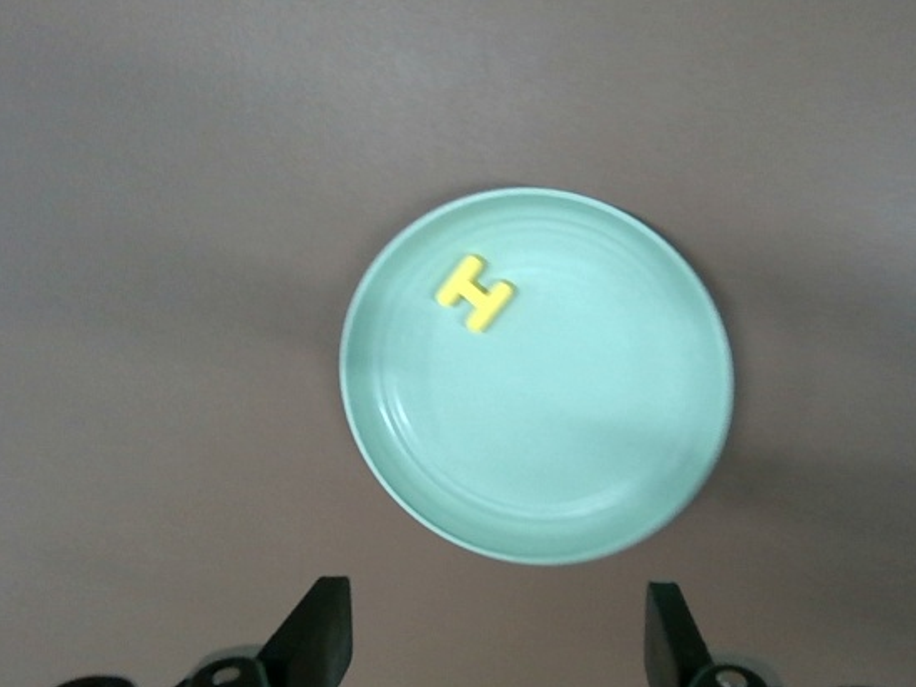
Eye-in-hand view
Would a 30 centimetres slot accommodate the mint green plate widthwise? (Y/N) Y
What's the z-distance of the mint green plate from the camera? Use a full sentence. The mint green plate has a depth from the camera of 35.7 centimetres.
